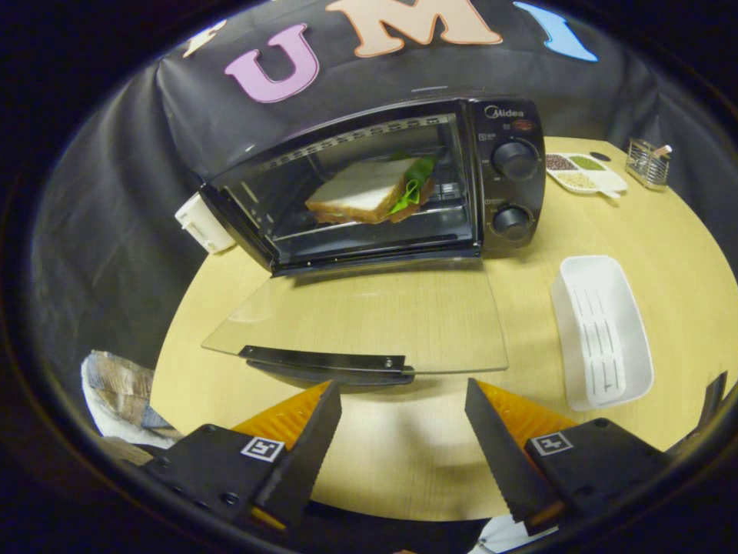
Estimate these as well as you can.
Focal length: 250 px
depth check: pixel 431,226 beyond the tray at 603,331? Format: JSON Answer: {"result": true}
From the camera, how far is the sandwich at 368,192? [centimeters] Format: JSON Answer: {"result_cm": 23.8}
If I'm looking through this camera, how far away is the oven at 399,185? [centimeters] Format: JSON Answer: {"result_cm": 22.8}
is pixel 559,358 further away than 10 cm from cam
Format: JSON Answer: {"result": true}
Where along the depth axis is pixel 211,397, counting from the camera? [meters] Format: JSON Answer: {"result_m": 0.257}
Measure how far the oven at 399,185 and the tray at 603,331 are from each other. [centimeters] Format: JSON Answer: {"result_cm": 25.1}
